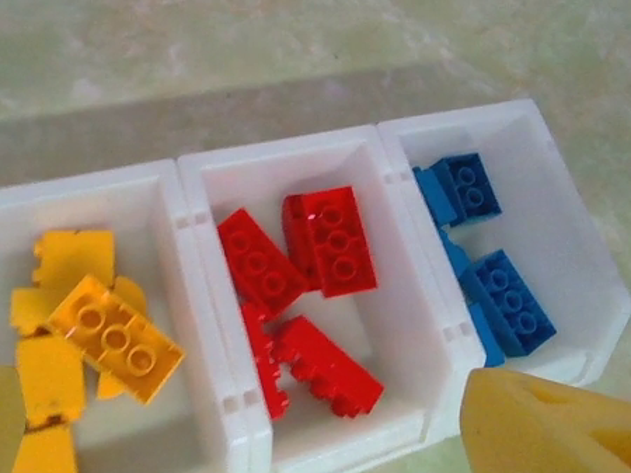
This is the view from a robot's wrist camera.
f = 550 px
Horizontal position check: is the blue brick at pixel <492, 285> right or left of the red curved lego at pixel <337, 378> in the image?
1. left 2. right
2.
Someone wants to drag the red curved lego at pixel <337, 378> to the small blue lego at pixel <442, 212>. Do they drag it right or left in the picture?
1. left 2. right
2.
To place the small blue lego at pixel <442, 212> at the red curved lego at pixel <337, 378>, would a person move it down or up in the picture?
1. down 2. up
1.
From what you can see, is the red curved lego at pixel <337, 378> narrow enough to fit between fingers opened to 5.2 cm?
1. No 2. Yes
2.
